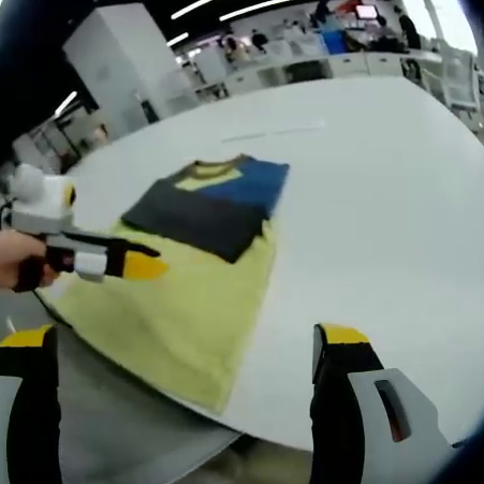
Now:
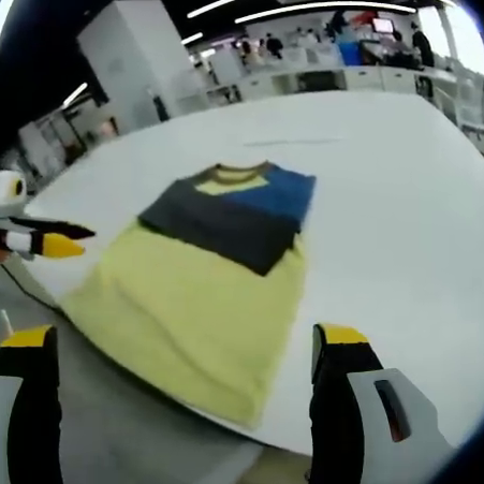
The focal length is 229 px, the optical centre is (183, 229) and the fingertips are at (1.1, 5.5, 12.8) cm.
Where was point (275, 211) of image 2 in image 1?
[244, 201]
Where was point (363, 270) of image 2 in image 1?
[334, 252]
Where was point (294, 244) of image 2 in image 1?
[263, 230]
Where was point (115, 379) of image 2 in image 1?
[105, 374]
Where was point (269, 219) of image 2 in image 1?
[238, 209]
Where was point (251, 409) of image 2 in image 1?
[219, 393]
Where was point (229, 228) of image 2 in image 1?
[201, 220]
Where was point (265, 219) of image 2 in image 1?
[234, 209]
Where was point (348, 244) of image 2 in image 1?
[318, 227]
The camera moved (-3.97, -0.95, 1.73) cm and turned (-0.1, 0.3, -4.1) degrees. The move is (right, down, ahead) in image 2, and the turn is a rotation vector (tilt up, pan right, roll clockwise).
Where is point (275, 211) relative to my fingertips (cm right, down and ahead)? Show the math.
In image 1: (244, 201)
Lens distortion: too large to triangulate
Depth by eye ≈ 32.7 cm
Right of the camera ≈ 13.9 cm
Down from the camera ≈ -2.7 cm
From the fingertips = (right, down, depth) - fingertips = (13.9, -2.7, 32.7) - (1.1, 5.5, 12.8) = (12.8, -8.2, 19.9) cm
Would closing now pinch that exact spot? no
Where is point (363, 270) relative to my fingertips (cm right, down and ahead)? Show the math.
In image 1: (334, 252)
Lens distortion: too large to triangulate
Depth by eye ≈ 19.8 cm
Right of the camera ≈ 20.5 cm
Down from the camera ≈ 4.7 cm
From the fingertips = (right, down, depth) - fingertips = (20.5, 4.7, 19.8) - (1.1, 5.5, 12.8) = (19.4, -0.8, 7.0) cm
Would closing now pinch that exact spot? no
